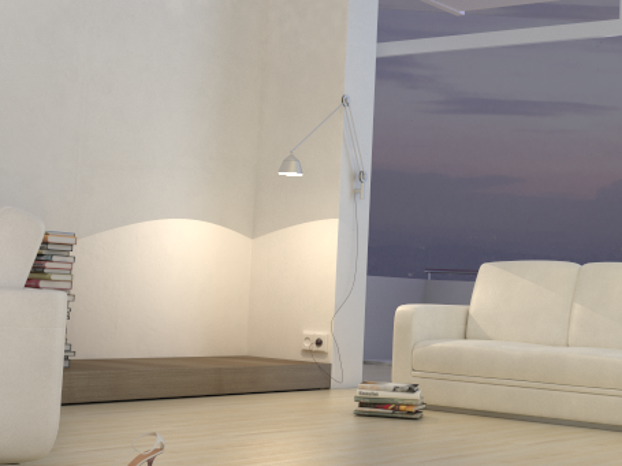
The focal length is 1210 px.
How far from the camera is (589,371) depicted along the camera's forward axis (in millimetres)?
6117

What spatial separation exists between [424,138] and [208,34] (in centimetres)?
678

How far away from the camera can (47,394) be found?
378 centimetres

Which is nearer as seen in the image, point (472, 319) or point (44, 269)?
point (44, 269)

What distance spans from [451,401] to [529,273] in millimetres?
972

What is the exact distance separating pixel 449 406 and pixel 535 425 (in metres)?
0.60

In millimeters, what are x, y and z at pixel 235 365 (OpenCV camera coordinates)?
(-438, 768, 7117)

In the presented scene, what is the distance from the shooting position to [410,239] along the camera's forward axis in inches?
561

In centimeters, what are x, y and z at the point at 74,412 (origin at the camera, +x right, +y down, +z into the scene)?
(-111, 83, 574)

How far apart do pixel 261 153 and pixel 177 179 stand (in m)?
0.82

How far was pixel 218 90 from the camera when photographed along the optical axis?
26.0 ft

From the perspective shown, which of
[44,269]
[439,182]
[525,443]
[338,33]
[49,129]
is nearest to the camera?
[525,443]

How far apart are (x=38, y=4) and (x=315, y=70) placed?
2.03 metres

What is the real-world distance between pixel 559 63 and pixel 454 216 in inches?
88.7

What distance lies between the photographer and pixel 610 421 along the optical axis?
6.05 m

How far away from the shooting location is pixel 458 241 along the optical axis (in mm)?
14286

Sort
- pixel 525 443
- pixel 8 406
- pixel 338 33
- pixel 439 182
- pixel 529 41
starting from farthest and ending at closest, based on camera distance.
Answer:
pixel 439 182 → pixel 529 41 → pixel 338 33 → pixel 525 443 → pixel 8 406

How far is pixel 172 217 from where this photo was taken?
7.61 metres

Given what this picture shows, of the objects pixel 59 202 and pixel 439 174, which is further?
pixel 439 174

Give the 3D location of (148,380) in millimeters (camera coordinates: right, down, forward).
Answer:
(-857, 774, 6448)

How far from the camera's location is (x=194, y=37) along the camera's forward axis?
25.4 feet

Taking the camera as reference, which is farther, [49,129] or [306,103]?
[306,103]

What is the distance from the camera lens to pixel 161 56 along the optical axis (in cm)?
750
